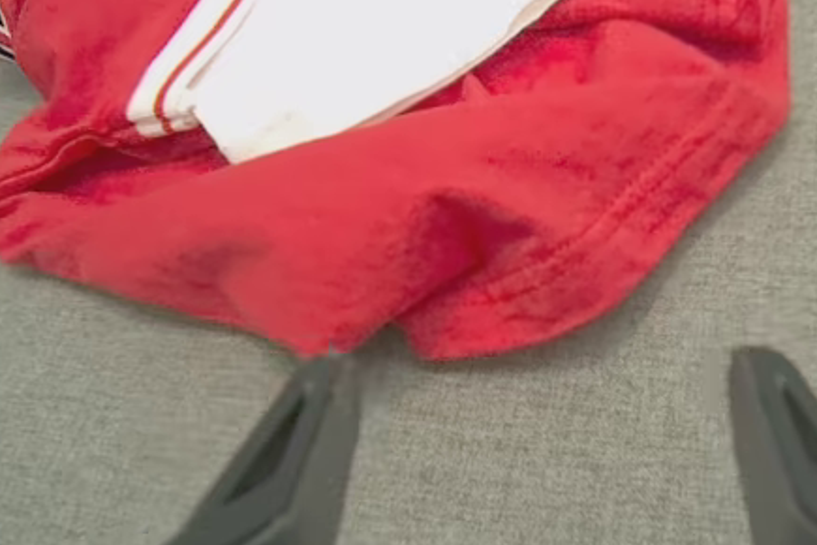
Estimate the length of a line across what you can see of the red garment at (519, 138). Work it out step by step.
Actual size ≈ 19.5 cm
Endpoints: (133, 298), (786, 29)
Size in the image = √((786 - 133)² + (298 - 29)²) = 706 px
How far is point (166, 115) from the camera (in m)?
0.265
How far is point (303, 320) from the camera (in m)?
0.206
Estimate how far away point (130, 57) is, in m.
0.282
